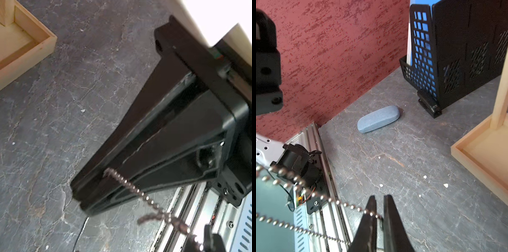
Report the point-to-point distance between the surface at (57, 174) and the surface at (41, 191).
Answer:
approximately 0.026 meters
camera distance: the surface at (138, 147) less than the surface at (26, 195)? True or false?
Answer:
true
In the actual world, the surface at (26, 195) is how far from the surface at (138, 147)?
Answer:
approximately 0.282 meters
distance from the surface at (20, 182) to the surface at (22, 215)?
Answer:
approximately 0.037 meters
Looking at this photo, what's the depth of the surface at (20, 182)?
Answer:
approximately 0.407 meters
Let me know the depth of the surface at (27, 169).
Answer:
approximately 0.414 meters
